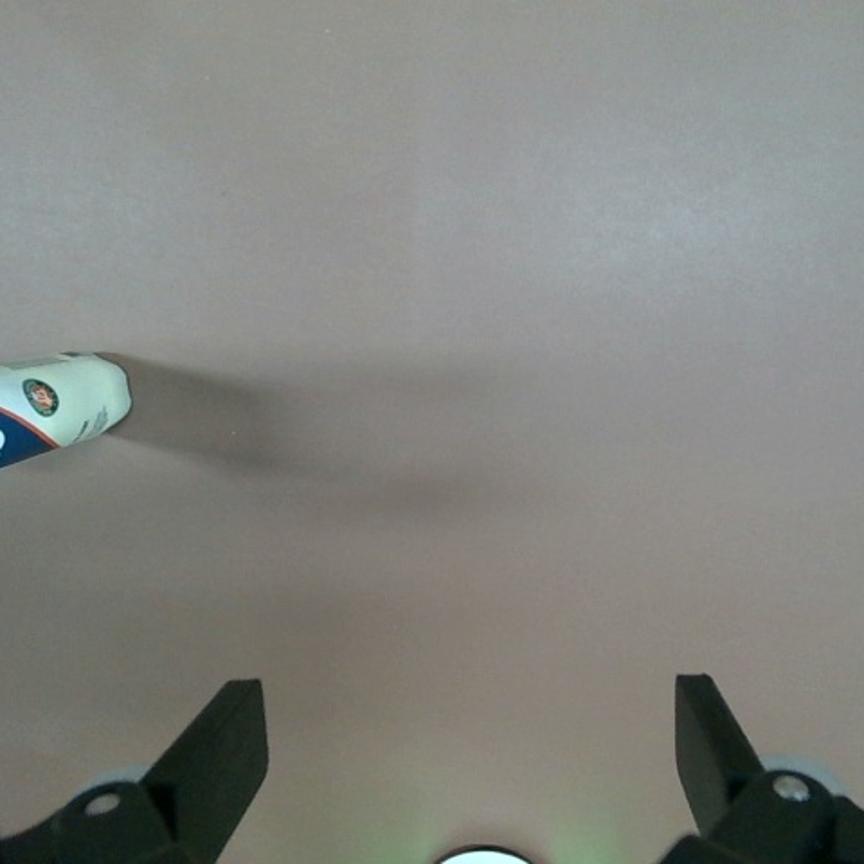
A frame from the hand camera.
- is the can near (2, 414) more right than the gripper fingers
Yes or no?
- No.
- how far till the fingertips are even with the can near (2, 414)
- 30.2 cm.
